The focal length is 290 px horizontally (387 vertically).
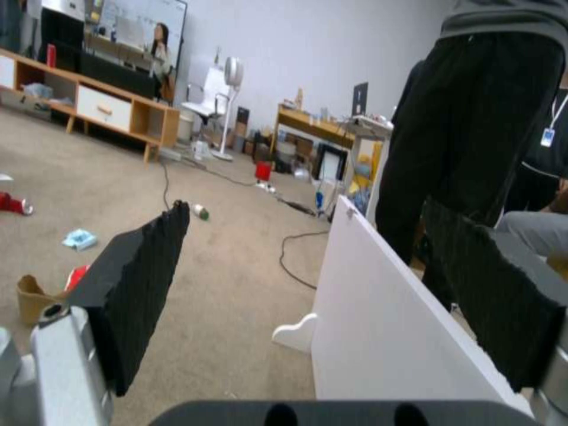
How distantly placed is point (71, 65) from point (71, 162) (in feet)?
3.772

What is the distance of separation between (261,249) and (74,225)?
0.854 metres

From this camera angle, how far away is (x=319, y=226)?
237.6 centimetres

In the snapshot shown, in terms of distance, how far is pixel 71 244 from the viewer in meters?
1.044

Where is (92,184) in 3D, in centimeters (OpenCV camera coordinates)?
(-110.0, -12.9, 162.8)

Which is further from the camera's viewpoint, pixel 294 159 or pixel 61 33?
pixel 294 159

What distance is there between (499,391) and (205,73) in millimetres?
5514

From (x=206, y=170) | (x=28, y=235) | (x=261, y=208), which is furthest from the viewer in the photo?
(x=206, y=170)

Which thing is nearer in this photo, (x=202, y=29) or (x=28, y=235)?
(x=28, y=235)

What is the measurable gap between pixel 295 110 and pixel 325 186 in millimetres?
1982

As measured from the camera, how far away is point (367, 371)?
0.521 metres

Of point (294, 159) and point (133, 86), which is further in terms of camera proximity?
point (294, 159)

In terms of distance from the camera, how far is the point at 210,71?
4.337 meters

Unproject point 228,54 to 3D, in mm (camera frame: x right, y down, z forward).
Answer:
(-1002, -2112, 5047)

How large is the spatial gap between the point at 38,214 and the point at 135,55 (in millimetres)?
2937

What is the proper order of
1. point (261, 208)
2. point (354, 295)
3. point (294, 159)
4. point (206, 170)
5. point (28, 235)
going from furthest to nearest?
point (294, 159), point (206, 170), point (261, 208), point (28, 235), point (354, 295)

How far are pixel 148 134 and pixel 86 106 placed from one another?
486mm

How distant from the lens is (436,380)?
34.8 centimetres

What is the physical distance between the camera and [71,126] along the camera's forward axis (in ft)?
7.952

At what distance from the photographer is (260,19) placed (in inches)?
194.97

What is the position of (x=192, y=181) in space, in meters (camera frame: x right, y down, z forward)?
(-0.762, -0.201, 2.368)

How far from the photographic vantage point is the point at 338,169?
4.439m

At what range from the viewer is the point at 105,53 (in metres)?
3.557
